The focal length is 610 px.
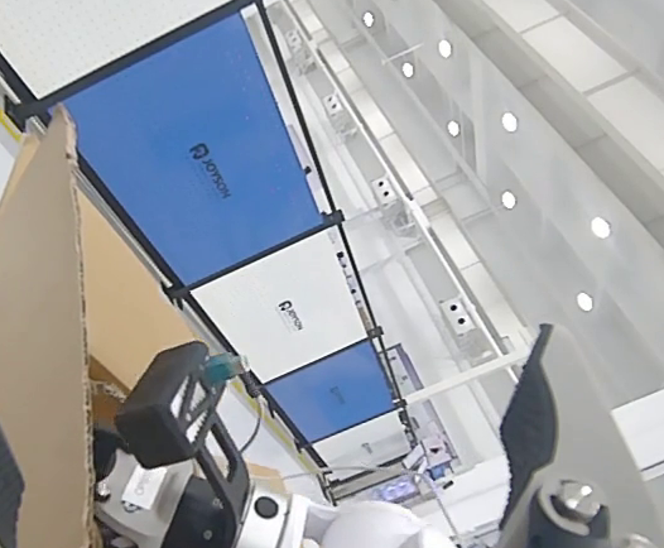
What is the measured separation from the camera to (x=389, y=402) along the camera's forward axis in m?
5.38

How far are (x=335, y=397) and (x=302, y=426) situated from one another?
0.47 metres

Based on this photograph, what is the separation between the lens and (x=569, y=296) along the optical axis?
10034mm

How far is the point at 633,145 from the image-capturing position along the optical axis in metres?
8.41

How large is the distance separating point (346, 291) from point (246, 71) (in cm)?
176.9

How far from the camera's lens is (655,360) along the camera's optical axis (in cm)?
914.1

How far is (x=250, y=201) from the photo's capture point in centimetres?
319.2

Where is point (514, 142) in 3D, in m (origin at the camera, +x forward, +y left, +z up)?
(10.244, -2.887, 2.101)

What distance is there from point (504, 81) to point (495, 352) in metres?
4.35

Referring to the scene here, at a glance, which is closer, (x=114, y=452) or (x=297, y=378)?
(x=114, y=452)

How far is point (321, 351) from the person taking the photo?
448.8 centimetres

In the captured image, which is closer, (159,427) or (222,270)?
(159,427)

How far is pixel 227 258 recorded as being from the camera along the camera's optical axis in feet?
11.29

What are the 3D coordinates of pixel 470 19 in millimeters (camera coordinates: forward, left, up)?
(10453, -2241, 4178)

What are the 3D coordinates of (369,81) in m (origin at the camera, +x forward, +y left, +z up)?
(11.646, -0.680, 3.593)

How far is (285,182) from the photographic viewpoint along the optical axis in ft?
10.46

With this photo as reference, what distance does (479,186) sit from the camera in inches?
434.85

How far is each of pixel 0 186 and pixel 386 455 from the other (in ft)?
17.68

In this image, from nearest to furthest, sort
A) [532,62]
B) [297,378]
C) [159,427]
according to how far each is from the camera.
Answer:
[159,427] → [297,378] → [532,62]

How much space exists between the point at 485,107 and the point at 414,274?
301.7cm

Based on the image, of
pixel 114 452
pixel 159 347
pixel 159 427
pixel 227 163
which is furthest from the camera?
pixel 227 163

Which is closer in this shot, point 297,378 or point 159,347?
point 159,347

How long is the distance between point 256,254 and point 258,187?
0.49m
